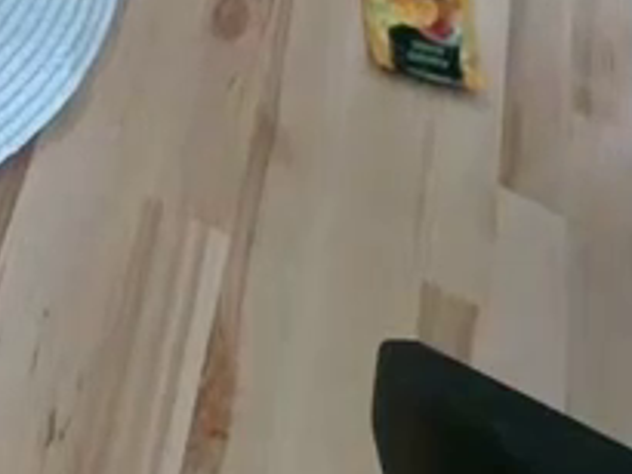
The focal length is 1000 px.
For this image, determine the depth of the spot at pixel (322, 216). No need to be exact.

45 centimeters

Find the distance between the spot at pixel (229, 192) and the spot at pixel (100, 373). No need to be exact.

10 centimeters

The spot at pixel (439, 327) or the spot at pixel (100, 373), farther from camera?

the spot at pixel (439, 327)

